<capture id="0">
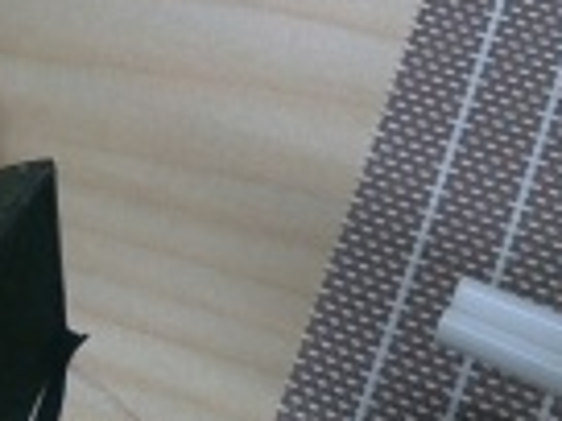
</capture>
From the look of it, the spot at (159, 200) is 149mm from the camera.
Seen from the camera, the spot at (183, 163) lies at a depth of 149mm.
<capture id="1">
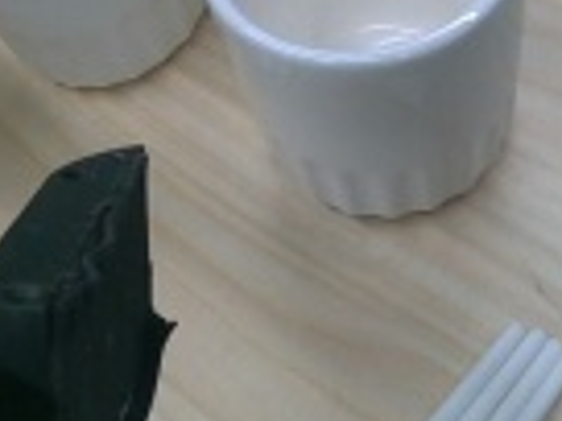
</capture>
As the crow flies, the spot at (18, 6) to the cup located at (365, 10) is 84mm.
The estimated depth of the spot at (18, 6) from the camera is 213mm.
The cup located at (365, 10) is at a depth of 222mm.
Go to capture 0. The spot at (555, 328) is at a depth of 112mm.
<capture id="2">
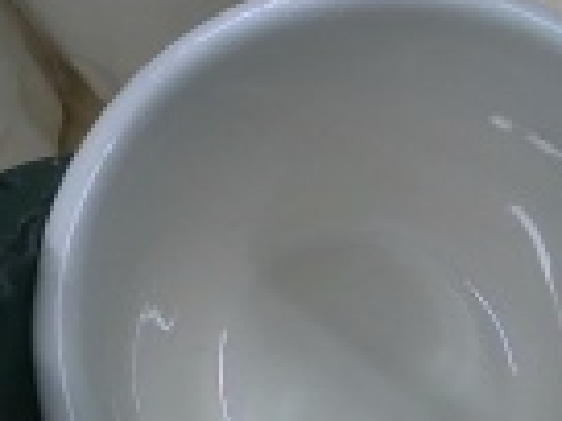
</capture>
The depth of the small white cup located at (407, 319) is 106mm.
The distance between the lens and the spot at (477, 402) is 101mm.
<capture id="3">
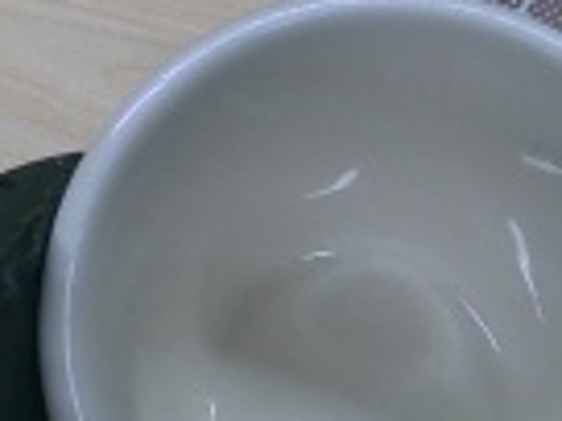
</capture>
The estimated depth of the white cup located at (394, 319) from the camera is 103mm.
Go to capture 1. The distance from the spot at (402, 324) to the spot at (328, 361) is 19mm.
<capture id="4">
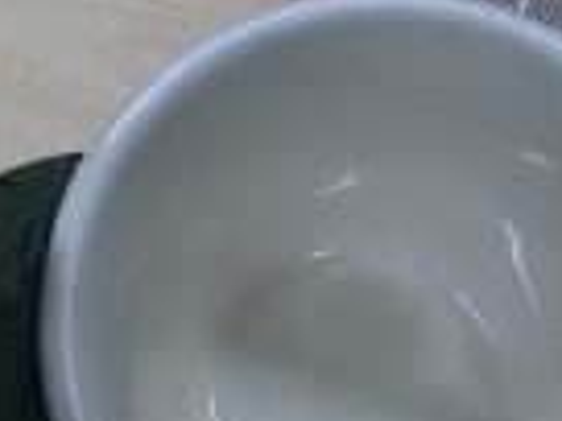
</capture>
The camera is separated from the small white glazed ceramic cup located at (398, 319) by 103mm.
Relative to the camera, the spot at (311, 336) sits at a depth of 103mm.
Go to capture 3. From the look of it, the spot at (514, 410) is 97mm from the camera.
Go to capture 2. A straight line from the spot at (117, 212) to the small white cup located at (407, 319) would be 39mm long.
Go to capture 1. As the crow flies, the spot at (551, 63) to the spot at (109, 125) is 119mm.
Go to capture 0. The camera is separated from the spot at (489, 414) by 135mm.
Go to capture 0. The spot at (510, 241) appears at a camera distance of 139mm.
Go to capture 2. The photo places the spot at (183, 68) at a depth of 82mm.
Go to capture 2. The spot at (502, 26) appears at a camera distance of 82mm.
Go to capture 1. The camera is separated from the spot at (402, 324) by 205mm.
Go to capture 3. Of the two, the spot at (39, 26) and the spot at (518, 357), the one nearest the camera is the spot at (518, 357).
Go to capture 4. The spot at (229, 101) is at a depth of 88mm.
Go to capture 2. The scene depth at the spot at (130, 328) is 91mm.
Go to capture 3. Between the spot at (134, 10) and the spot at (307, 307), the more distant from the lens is the spot at (134, 10).
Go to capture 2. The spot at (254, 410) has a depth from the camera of 105mm.
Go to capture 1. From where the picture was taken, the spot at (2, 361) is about 71mm away.
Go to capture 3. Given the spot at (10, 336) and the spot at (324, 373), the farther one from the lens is the spot at (324, 373).
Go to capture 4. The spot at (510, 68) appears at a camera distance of 87mm.
